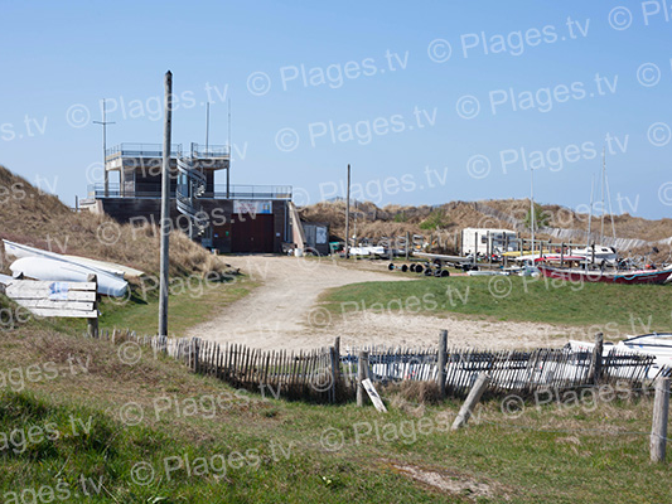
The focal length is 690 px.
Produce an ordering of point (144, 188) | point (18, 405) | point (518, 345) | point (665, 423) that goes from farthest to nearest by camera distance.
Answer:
point (144, 188)
point (518, 345)
point (665, 423)
point (18, 405)

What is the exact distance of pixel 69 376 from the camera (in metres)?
10.3

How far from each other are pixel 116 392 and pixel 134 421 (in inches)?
95.5

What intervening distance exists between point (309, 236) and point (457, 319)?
34336 millimetres

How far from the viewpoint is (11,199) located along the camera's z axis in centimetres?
3702

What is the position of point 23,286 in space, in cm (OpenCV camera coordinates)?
(-675, 75, 1479)

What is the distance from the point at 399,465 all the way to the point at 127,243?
29113 mm

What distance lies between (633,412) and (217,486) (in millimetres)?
9539

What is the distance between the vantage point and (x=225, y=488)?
648 cm

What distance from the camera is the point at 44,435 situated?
6.70m

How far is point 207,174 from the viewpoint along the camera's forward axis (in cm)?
5785

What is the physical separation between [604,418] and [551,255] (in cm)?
4187

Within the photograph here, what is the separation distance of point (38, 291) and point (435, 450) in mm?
9344

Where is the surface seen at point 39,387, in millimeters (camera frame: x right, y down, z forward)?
(-3950, 1807, 9145)

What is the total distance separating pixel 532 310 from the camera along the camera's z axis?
26963 millimetres

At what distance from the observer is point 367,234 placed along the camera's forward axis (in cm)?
7590

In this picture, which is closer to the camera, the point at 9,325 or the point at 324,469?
the point at 324,469

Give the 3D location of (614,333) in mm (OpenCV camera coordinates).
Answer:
(9162, 2676, 22963)

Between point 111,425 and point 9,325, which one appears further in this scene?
point 9,325

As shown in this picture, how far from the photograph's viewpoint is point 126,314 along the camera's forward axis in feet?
76.0

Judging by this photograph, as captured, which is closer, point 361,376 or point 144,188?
point 361,376

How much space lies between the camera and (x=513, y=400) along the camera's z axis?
44.8 feet

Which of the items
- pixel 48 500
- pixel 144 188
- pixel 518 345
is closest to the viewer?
pixel 48 500
